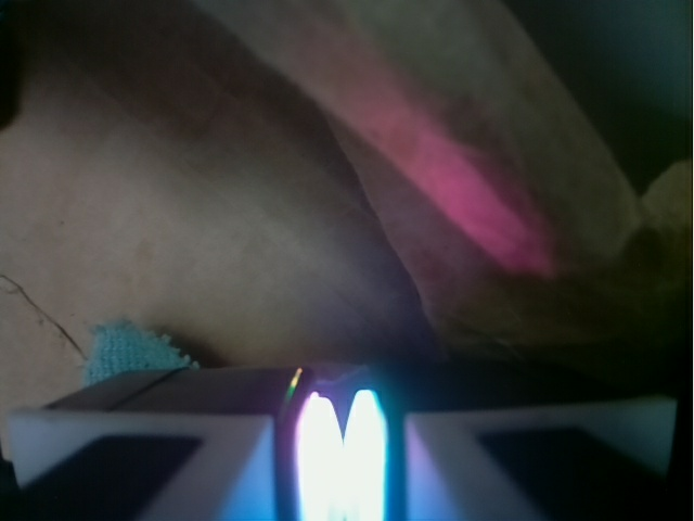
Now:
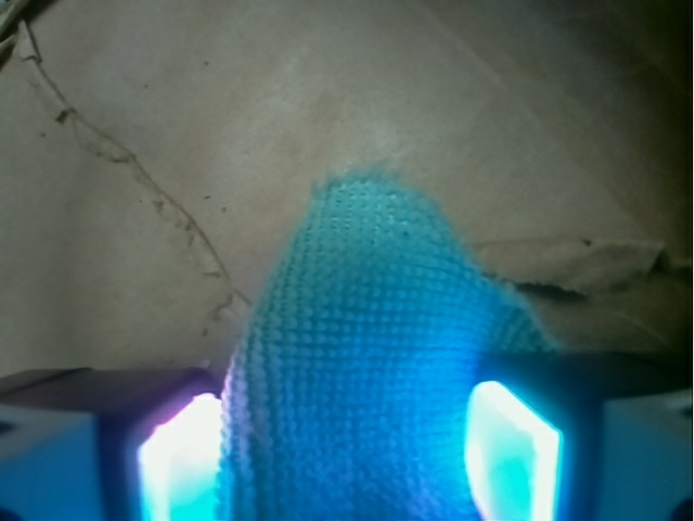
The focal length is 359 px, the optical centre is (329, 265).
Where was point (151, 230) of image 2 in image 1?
[37, 338]
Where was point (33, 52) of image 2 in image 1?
out of view
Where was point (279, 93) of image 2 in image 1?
[112, 242]
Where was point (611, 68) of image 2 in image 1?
[340, 208]
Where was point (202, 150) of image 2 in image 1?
[65, 283]
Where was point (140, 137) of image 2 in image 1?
[24, 275]
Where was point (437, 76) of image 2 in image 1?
[218, 225]
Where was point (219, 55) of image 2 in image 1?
[70, 217]
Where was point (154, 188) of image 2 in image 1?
[36, 310]
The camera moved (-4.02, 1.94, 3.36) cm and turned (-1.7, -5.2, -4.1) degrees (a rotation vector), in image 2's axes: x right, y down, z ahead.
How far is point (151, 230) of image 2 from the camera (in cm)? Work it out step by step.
In image 1: (37, 338)
Lens distortion: too large to triangulate
Depth ~ 7.1 cm
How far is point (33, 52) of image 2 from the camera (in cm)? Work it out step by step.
In image 1: out of view, so can't triangulate
Depth ~ 6.7 cm
